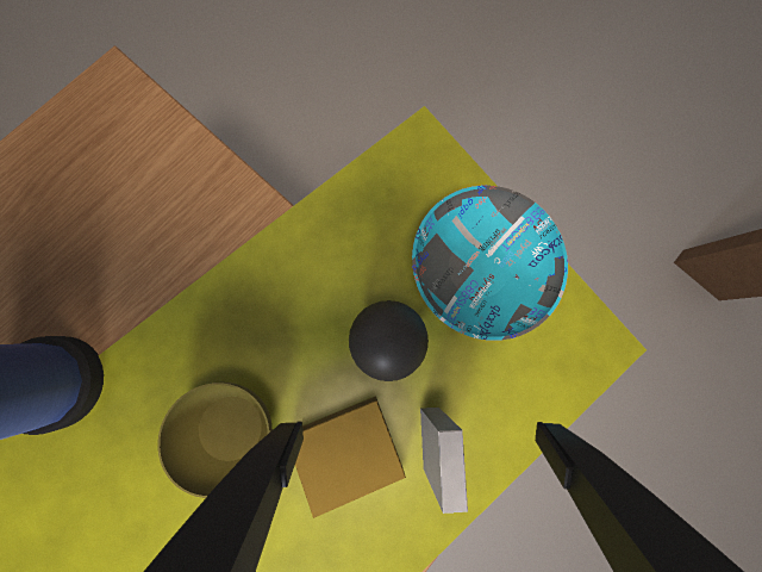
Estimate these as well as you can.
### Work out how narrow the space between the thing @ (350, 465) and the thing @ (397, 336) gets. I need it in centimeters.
Approximately 2.2 cm.

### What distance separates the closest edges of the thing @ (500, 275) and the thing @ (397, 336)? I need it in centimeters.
Approximately 1.2 cm.

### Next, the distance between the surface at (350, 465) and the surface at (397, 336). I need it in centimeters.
Approximately 13.3 cm.

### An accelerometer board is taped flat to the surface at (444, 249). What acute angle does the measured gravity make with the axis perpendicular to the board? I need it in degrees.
Approximately 28 deg.

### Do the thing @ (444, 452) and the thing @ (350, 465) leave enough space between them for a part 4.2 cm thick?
No.

